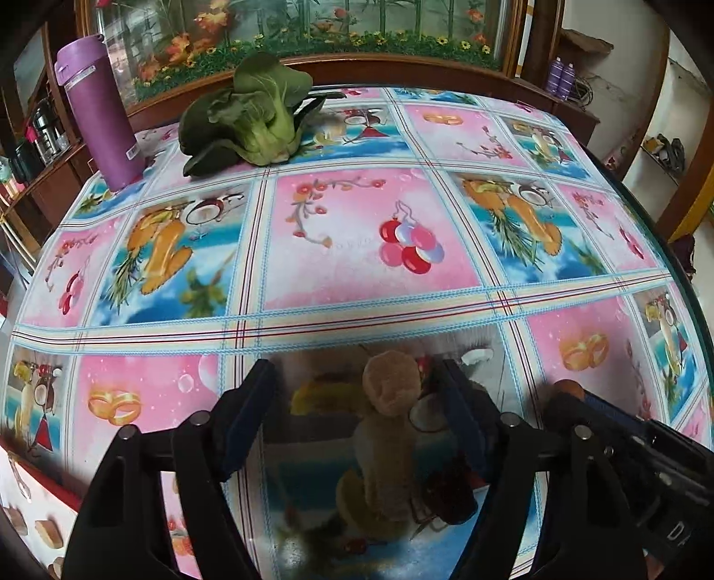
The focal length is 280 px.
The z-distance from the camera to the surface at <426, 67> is 77.2 centimeters.
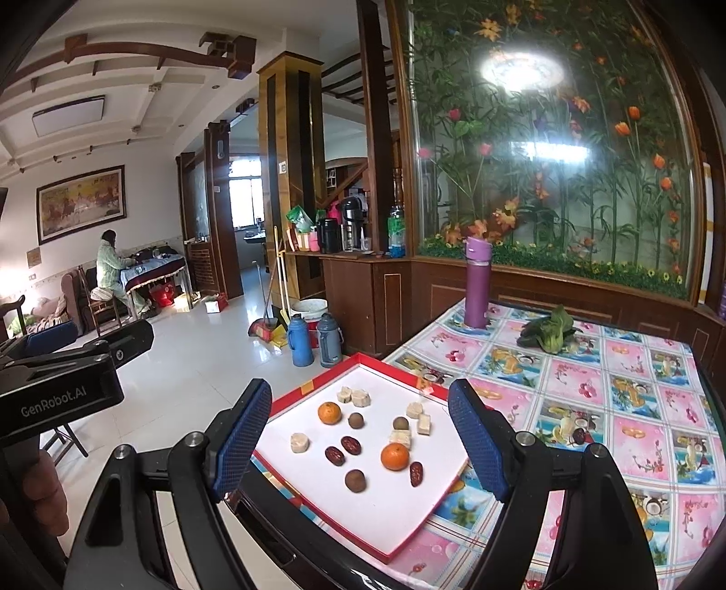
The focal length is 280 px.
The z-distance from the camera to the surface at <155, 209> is 360.3 centimeters.
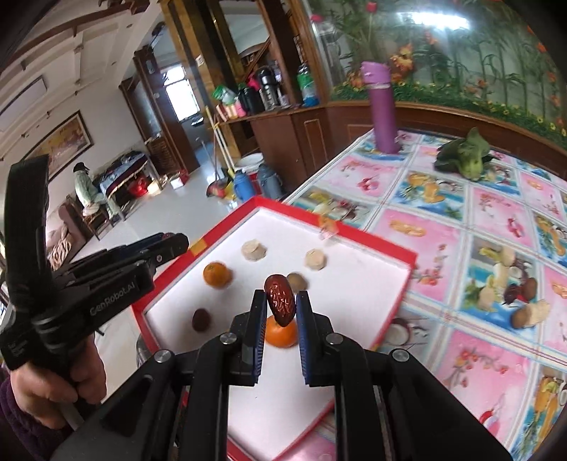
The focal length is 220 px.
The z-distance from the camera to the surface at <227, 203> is 209.3 centimeters.
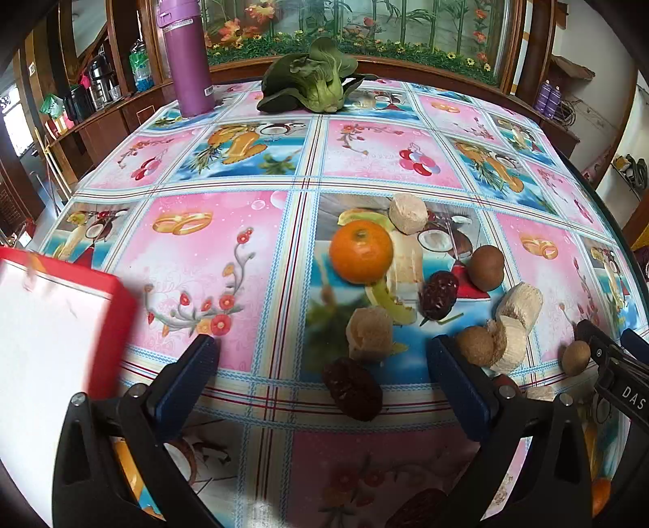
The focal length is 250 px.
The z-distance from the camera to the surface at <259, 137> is 23.2 centimeters.
